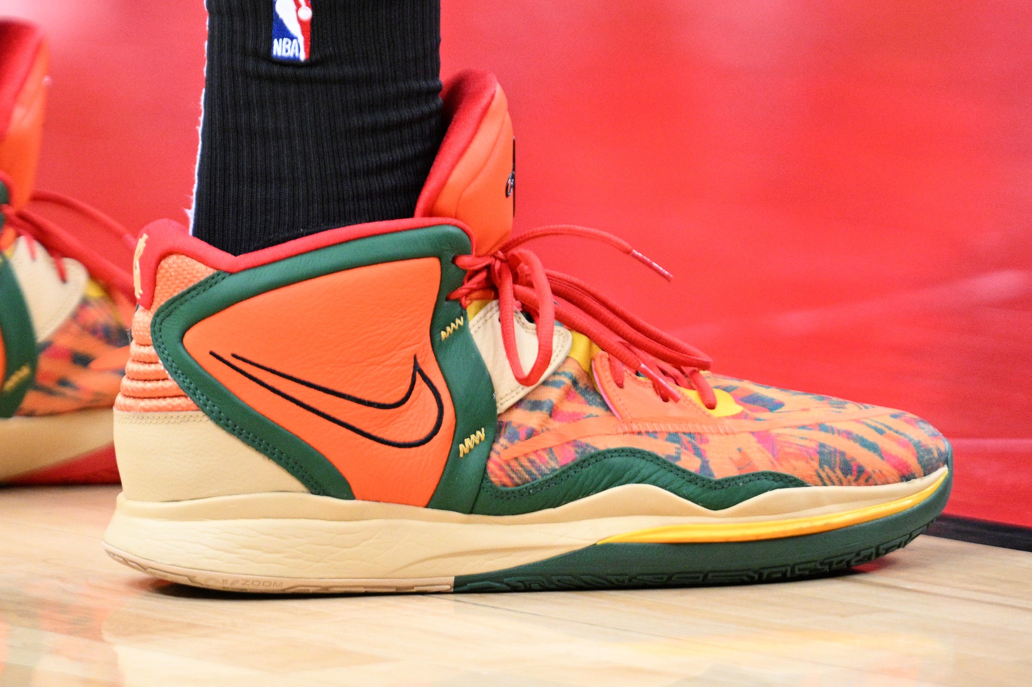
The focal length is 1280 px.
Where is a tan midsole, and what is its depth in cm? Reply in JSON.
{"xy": [395, 532], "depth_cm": 47.8}
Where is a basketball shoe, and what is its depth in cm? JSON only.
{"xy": [471, 419], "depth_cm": 49.1}
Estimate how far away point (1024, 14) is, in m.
0.629
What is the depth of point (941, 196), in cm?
65.6
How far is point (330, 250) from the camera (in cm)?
46.2
